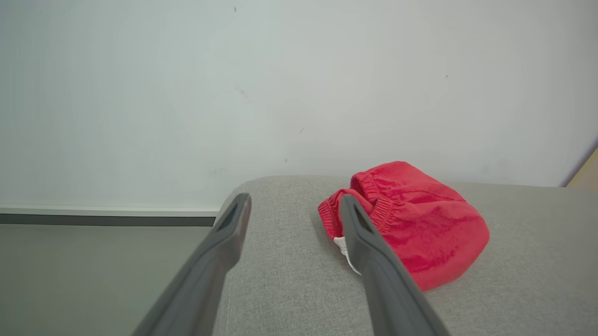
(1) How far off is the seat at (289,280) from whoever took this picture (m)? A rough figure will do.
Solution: Roughly 0.23 m from the viewpoint.
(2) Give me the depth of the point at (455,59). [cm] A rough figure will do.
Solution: That's 57 cm.
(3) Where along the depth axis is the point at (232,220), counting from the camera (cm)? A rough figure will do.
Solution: The camera is 9 cm from the point at (232,220).
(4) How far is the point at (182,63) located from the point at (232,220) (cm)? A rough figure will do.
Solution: Just about 54 cm.
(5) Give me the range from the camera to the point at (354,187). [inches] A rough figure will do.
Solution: 11 in.
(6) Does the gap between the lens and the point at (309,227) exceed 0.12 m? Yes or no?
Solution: Yes.
